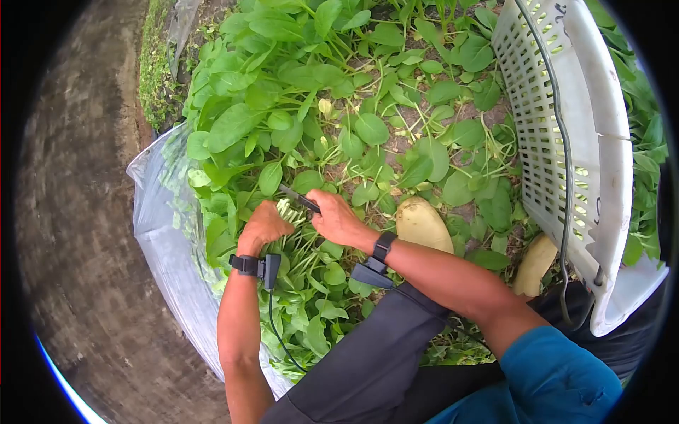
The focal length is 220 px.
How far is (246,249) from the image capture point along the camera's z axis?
354mm

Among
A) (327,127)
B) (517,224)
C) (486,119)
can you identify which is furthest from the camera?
(327,127)

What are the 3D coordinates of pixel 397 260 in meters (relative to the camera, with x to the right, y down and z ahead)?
(0.085, 0.076, 0.331)

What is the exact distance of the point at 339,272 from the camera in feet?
1.479

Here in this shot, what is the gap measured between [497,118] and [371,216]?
0.343m

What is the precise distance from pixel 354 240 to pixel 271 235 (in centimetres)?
16.0

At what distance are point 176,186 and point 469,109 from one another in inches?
46.27

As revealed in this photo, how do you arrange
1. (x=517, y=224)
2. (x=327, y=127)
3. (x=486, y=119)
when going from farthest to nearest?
(x=327, y=127), (x=517, y=224), (x=486, y=119)

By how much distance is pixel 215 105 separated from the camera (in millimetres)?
353

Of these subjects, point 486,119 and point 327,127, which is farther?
point 327,127

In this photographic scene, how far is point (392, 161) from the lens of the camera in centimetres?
41.7

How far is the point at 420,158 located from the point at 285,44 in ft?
1.053

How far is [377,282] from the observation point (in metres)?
0.333

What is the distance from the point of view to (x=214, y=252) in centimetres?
41.1

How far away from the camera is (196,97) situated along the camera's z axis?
1.178 ft

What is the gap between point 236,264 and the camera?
0.345 metres

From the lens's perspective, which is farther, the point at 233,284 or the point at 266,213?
the point at 266,213

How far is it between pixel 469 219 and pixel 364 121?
0.285 m

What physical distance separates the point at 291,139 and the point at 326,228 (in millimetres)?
189

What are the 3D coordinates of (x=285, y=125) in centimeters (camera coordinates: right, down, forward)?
(-9.7, -14.4, 33.4)

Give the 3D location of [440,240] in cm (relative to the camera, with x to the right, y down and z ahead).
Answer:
(18.2, 5.4, 37.9)

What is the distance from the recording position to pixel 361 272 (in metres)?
0.334

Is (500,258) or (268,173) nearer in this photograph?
(500,258)
